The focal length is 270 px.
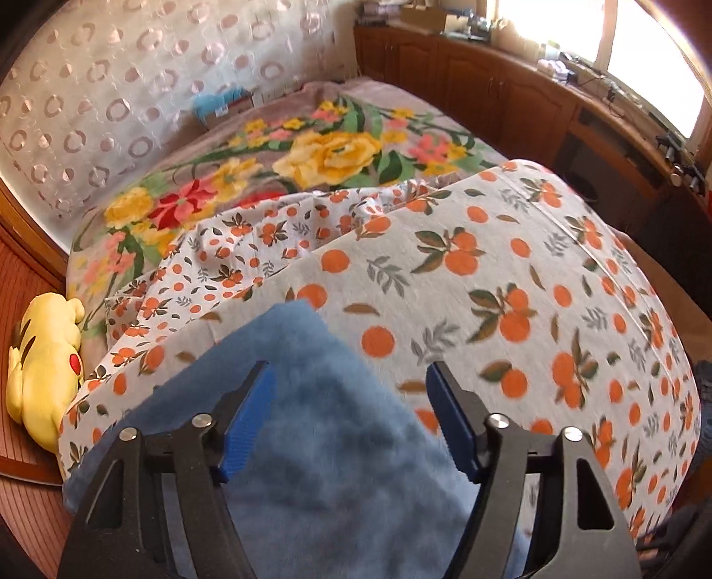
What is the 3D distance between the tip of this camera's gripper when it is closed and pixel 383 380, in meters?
0.040

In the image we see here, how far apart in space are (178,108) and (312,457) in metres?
1.795

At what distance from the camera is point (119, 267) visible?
0.520 m

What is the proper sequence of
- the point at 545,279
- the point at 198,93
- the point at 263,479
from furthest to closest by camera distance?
the point at 198,93, the point at 545,279, the point at 263,479

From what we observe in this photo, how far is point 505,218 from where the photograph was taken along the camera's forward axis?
21.3cm

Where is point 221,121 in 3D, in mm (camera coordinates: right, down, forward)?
(-687, -960, 1132)

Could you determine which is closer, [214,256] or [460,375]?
[460,375]

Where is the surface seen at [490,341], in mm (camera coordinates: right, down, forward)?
(95, 28, 166)

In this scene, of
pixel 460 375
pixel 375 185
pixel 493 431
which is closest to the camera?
pixel 493 431

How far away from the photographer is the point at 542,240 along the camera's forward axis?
201mm

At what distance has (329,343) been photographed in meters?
0.147

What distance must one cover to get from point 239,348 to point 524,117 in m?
1.379

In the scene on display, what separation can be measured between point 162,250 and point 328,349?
24.98 inches

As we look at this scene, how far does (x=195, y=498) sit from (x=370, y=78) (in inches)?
82.21

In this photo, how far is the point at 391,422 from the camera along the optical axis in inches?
5.06

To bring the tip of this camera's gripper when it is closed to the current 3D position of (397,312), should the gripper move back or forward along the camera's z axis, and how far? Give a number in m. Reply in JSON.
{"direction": "forward", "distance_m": 0.050}

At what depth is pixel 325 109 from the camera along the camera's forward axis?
822 mm

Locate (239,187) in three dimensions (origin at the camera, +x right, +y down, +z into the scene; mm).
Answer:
(-295, -301, 650)

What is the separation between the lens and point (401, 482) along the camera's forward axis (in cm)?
11.2

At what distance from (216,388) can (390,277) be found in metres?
0.134

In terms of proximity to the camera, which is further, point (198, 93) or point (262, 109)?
point (198, 93)

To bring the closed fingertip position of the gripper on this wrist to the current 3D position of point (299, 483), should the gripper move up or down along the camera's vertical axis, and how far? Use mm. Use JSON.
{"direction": "down", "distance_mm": 54}

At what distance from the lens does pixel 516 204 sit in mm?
221

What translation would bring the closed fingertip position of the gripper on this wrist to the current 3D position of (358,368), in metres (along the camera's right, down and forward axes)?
(0.005, 0.002, 0.014)

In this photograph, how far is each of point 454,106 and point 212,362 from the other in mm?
1575

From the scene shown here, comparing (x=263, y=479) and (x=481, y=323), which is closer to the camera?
(x=263, y=479)

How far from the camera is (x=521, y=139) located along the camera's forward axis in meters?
0.929
